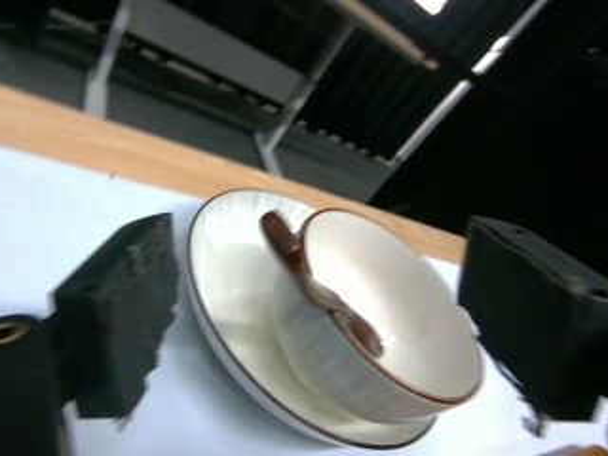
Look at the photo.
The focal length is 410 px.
### Which lies at a shorter distance from the camera: the surface at x=303, y=170 or the surface at x=238, y=156?
A: the surface at x=238, y=156
B: the surface at x=303, y=170
A

### I wonder if the surface at x=320, y=306 is further away from the camera than the surface at x=40, y=179.
A: Yes
B: No
B

### Q: distance between the surface at x=40, y=179 and the surface at x=287, y=109?
A: 0.85 m
B: 1.64 m
B

